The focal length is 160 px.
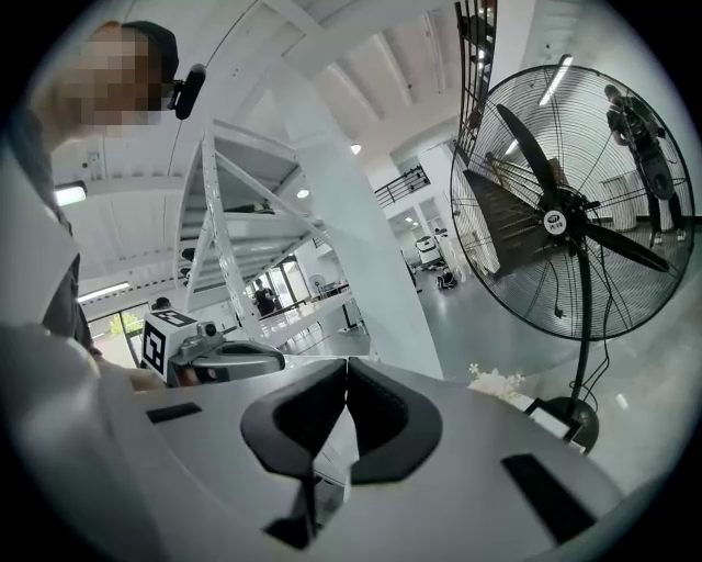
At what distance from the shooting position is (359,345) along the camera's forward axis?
2.090 meters

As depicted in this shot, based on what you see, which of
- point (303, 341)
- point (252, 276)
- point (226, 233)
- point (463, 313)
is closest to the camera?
point (226, 233)

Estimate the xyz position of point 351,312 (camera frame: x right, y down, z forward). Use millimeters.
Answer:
(-9, 590, 2880)

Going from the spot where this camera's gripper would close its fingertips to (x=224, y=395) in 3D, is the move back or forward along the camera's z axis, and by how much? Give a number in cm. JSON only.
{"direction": "back", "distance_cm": 5.7}

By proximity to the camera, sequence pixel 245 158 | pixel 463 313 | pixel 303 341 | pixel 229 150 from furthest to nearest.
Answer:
pixel 303 341 → pixel 463 313 → pixel 245 158 → pixel 229 150

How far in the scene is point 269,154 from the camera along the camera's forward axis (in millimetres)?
706

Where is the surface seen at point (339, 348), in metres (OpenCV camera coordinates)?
(-0.177, 0.979, 2.221)

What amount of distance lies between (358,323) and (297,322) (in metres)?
2.105

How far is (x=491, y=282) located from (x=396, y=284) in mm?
393

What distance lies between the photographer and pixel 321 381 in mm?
80

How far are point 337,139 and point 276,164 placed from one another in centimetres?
39.3

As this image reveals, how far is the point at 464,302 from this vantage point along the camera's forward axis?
6.094 ft

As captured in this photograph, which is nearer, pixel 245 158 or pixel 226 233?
pixel 226 233

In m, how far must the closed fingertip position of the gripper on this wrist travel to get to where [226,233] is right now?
0.479

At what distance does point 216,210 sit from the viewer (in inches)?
14.83

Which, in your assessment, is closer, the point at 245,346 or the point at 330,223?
the point at 245,346

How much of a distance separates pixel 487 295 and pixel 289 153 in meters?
2.428

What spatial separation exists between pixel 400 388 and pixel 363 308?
0.660 metres

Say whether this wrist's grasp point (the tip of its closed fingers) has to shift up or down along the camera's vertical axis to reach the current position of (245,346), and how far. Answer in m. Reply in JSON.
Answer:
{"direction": "down", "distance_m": 0.043}

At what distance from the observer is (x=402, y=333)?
0.679 meters

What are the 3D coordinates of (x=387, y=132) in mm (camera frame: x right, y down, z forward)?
(1136, -4670, 4203)

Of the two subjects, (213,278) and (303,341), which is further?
(303,341)

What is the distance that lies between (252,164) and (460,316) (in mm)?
2230

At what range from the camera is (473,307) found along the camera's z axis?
64.96 inches

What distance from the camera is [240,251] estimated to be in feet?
2.524

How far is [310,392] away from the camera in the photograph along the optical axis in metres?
0.071

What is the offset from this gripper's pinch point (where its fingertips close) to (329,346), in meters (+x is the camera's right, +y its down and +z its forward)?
(-0.335, 0.975, 2.300)
